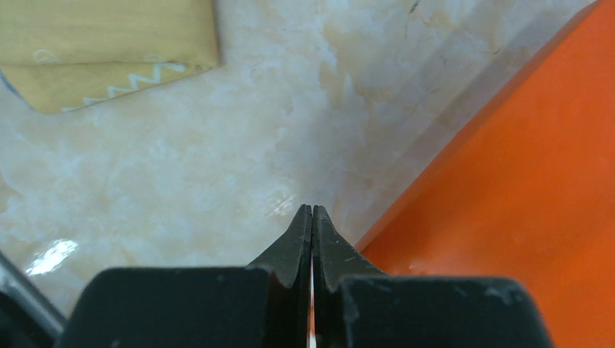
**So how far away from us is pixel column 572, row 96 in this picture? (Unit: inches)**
6.6

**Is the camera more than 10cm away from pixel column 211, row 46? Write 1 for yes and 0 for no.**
1

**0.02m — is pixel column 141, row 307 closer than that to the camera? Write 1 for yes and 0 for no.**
0

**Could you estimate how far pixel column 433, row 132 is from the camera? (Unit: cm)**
19.2

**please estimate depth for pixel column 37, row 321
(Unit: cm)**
22.2

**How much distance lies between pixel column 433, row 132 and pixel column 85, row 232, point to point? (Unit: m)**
0.242

